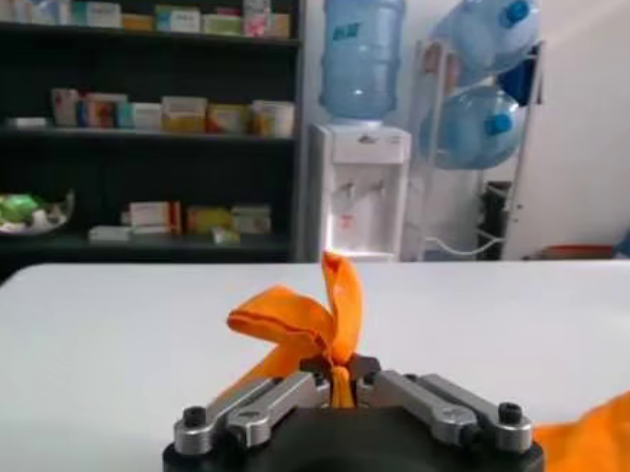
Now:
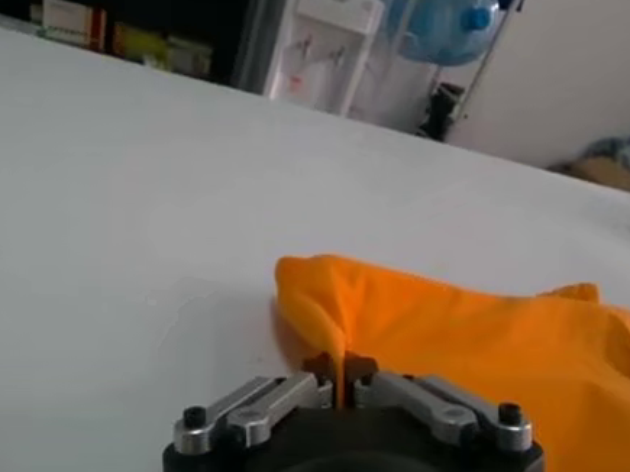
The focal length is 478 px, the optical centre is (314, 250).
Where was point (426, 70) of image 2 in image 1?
[468, 175]
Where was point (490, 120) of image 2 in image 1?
[548, 202]
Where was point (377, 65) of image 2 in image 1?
[419, 183]
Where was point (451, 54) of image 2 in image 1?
[486, 157]
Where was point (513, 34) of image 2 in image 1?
[543, 121]
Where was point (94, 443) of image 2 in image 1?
out of view
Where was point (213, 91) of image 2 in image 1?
[262, 272]
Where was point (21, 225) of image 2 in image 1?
[117, 441]
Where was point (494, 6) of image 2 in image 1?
[513, 106]
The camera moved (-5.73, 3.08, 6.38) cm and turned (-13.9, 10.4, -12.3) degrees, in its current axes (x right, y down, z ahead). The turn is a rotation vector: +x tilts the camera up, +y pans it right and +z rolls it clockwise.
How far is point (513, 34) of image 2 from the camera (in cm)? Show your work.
In image 1: (543, 121)
Lens distortion: small
With the camera's turn undone = (543, 121) rotated by (13.9, -10.4, 12.3) degrees = (493, 47)
Disparity in x = 493 - 513 = -20 px
Pixels from centre = 493 - 314 = 179 px
Depth = (focal length · move right - pixels from centre · move ahead) / disparity = (478 · (-5.73) - 179 · 6.38) / (-20) = (-2738.94 - 1142.02) / (-20) = -3880.96 / (-20) = 194.0 cm
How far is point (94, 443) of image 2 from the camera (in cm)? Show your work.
In image 1: out of view, so can't triangulate
Depth ≈ 18.0 cm
